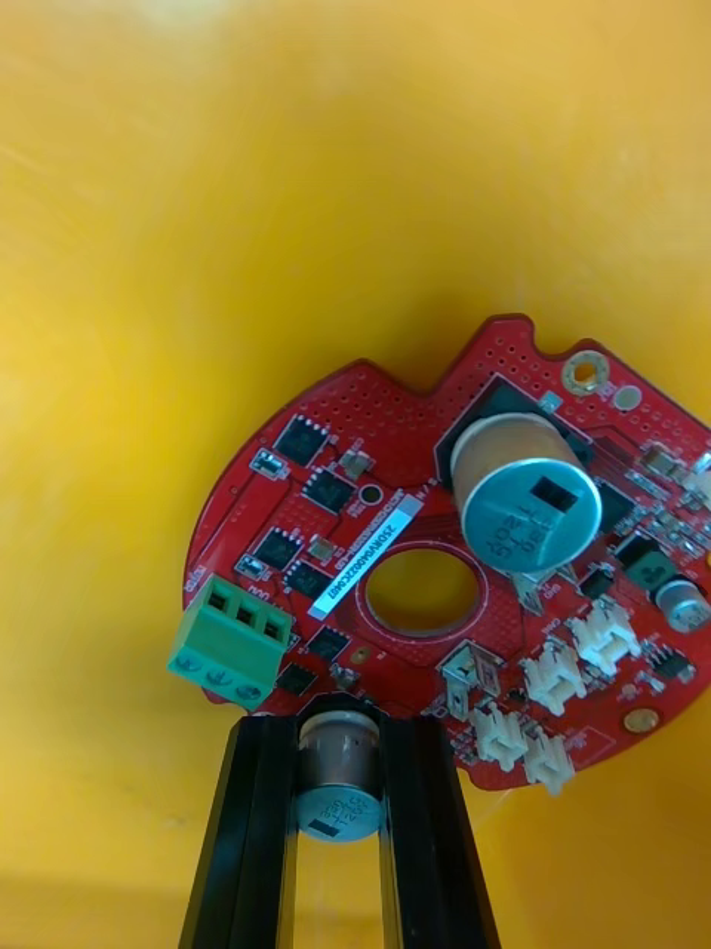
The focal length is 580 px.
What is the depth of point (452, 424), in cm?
8.1
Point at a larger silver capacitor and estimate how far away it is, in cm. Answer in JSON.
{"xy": [519, 498], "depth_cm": 6.5}
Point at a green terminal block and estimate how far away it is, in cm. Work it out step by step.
Pixel: (230, 638)
Edges: (183, 620), (277, 667)
Span in pixels = √((277 - 183)² + (667 - 620)²) = 105 px
Physical span ≈ 1.6 cm
Distance from the camera = focal length × physical span / span in pixels = 580 × 1.6 / 105 = 8.8 cm
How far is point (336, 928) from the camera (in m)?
0.17
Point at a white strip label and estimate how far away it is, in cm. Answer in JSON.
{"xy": [366, 556], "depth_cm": 9.3}
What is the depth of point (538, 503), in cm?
6.5
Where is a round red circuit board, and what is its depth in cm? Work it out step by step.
Pixel: (335, 498)
Edges: (233, 459), (652, 603)
Span in pixels = √((652 - 233)² + (603 - 459)²) = 443 px
Physical span ≈ 6.9 cm
Distance from the camera = focal length × physical span / span in pixels = 580 × 6.9 / 443 = 9.0 cm
